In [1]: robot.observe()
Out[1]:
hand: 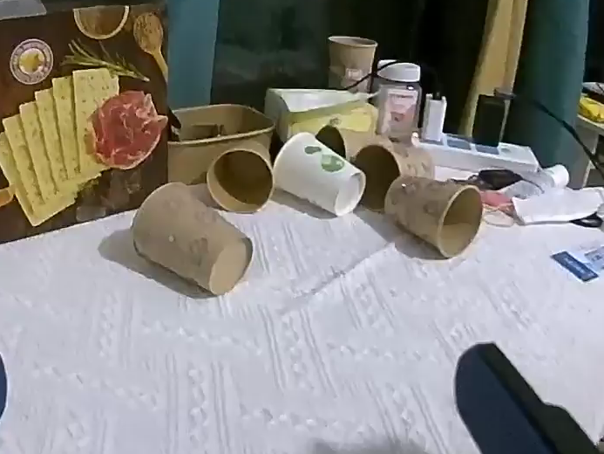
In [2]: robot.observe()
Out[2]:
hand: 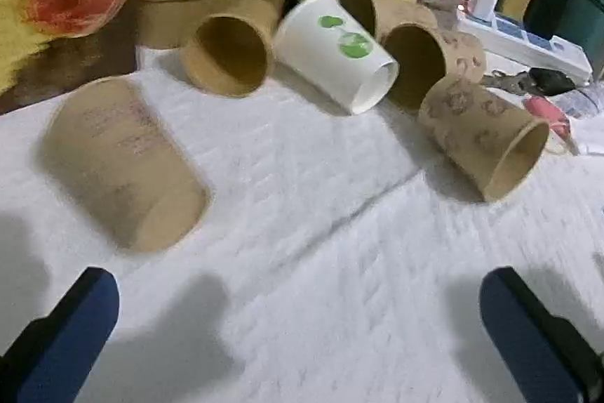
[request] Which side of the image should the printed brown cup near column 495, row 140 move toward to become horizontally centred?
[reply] left
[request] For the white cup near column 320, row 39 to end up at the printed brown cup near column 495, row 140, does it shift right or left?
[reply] right
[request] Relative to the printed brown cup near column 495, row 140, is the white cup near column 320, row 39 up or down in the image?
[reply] up
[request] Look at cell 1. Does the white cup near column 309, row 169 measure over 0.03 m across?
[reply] yes
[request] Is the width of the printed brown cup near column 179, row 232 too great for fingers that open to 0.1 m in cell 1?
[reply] no
